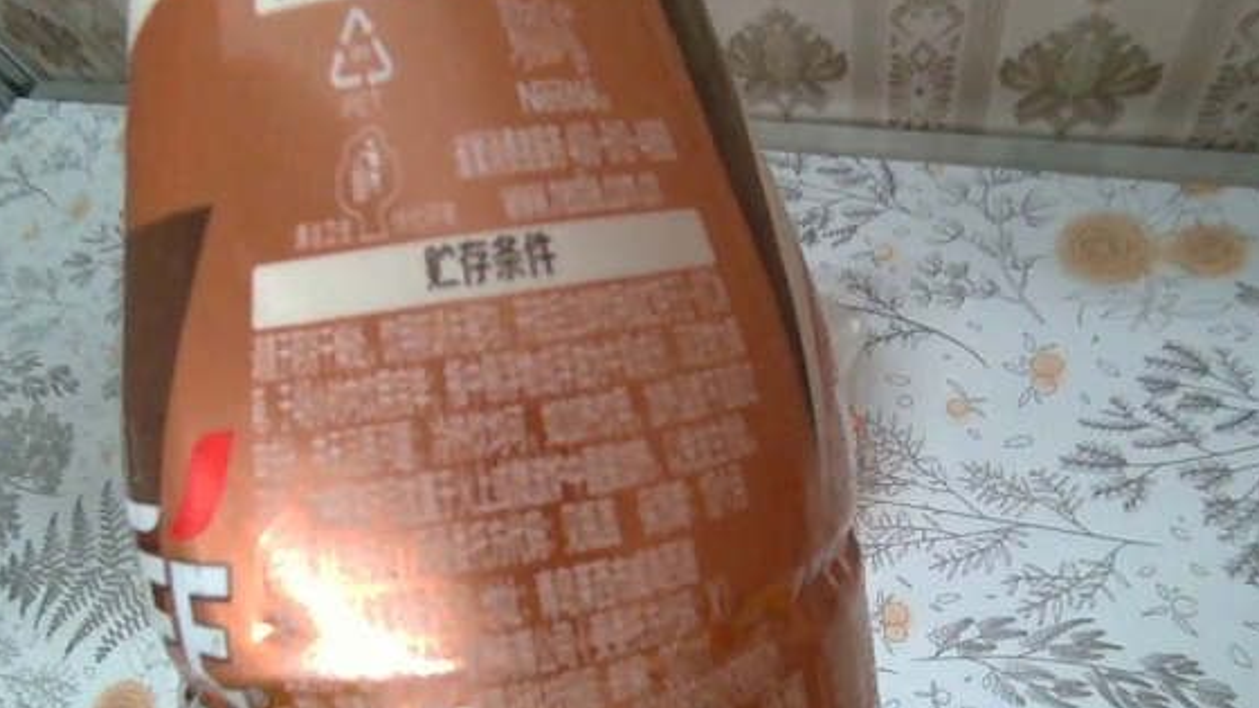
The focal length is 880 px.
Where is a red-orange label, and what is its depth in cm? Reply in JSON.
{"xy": [504, 565], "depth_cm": 5.5}
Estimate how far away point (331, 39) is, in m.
0.060
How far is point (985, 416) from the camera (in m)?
0.386
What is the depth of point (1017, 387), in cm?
38.7
